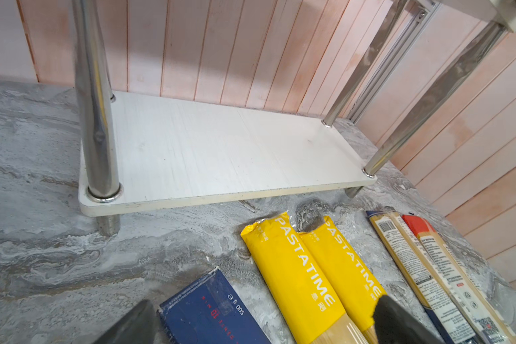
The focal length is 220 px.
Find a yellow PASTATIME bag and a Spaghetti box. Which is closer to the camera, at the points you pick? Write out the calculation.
Yellow PASTATIME bag: pixel (307, 299), depth ~ 27.7 cm
Spaghetti box: pixel (211, 327), depth ~ 20.8 cm
Depths: 20.8 < 27.7
Closer to the camera: Spaghetti box
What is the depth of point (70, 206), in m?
0.267
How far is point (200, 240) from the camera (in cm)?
30.3
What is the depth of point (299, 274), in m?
0.296
